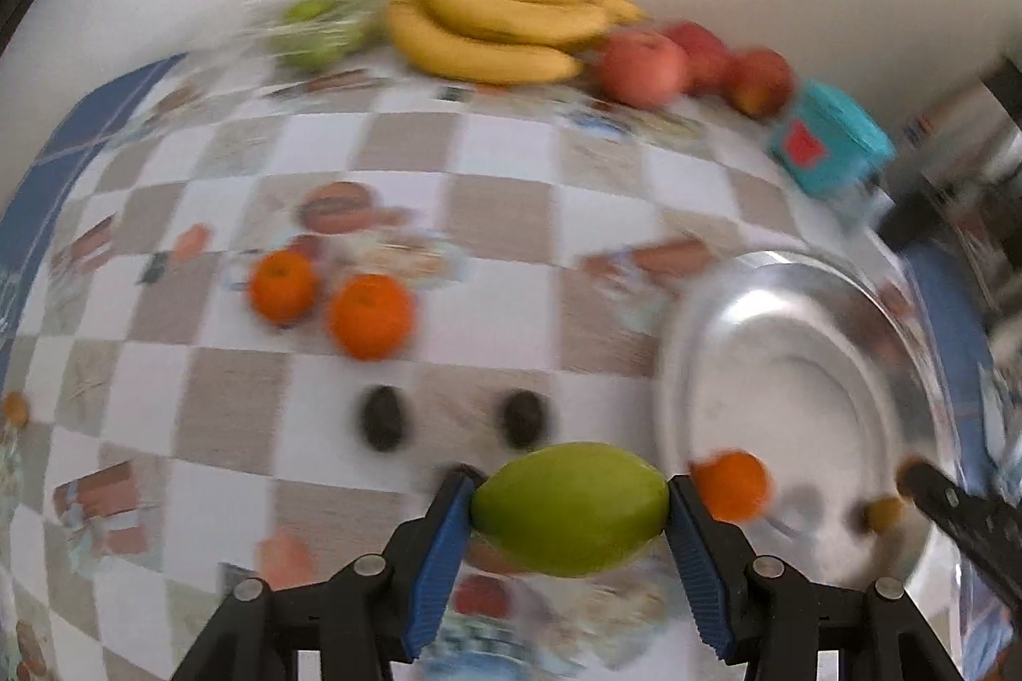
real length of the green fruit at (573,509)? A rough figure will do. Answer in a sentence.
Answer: The true length of the green fruit at (573,509), not its pixel size, is 5cm.
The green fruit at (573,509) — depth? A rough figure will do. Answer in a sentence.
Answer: Relative to the camera, the green fruit at (573,509) sits at a depth of 10cm.
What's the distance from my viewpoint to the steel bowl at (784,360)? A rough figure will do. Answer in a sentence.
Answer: The range from the camera to the steel bowl at (784,360) is 25cm.
